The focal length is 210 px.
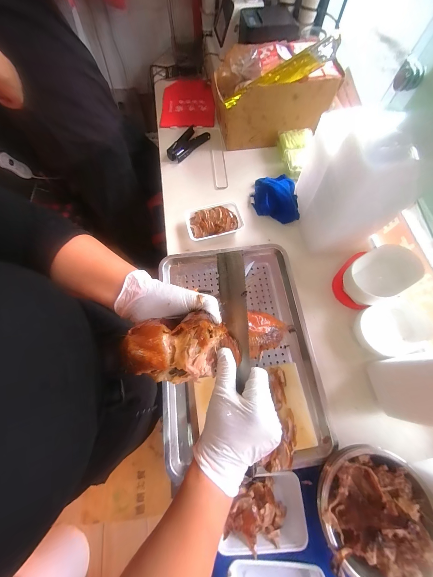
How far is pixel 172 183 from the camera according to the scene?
0.724m

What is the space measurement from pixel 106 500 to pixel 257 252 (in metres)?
1.346

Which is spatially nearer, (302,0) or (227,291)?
(227,291)

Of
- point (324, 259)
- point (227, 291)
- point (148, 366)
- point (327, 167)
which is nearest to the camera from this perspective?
point (148, 366)

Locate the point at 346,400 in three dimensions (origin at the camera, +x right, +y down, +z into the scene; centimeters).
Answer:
(26.8, 23.0, 43.7)

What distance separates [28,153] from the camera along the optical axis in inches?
29.18

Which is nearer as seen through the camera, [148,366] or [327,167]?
[148,366]

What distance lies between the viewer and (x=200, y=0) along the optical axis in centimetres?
78.5

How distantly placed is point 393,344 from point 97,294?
64.0 centimetres

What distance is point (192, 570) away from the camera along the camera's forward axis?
7.58 inches

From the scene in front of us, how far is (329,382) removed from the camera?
1.519ft

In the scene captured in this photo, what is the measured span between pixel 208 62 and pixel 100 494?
6.446 ft

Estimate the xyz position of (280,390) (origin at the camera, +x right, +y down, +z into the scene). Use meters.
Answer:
(0.134, 0.212, 0.442)

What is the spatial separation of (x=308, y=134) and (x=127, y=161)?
626 millimetres

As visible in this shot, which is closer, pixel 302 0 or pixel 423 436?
pixel 423 436

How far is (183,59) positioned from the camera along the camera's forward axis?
88.5 centimetres

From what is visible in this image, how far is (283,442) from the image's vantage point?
0.402 m

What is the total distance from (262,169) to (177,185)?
298 mm

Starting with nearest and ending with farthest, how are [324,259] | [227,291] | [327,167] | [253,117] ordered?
[227,291], [327,167], [324,259], [253,117]

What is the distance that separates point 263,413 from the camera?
22.7 centimetres

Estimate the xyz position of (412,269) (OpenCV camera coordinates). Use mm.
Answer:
(438, -42, 473)

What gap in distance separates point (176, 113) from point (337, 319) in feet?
3.107

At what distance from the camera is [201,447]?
239mm
